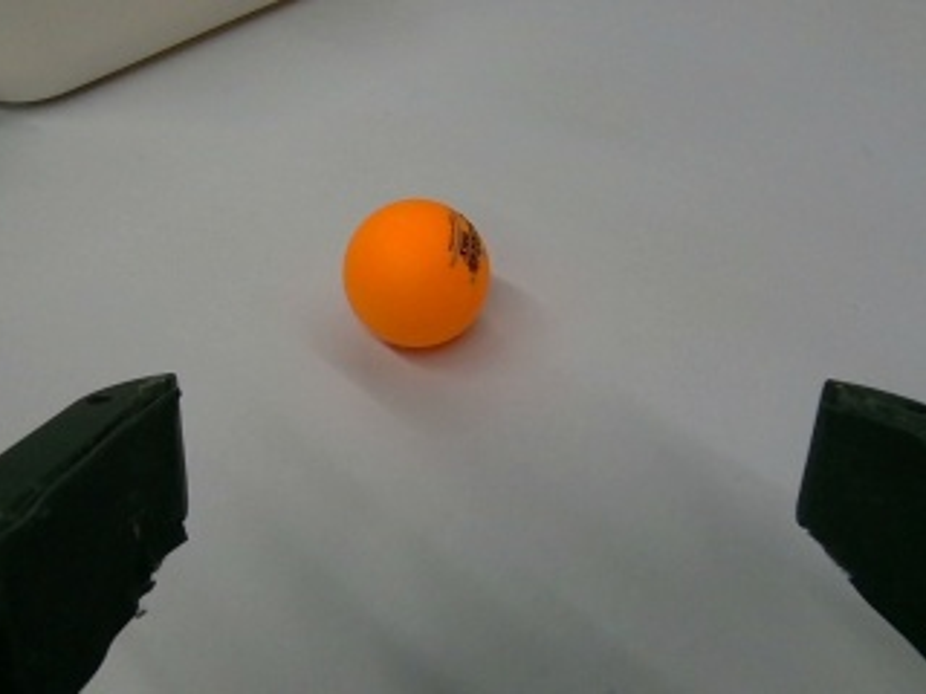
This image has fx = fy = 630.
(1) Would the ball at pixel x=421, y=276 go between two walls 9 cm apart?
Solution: yes
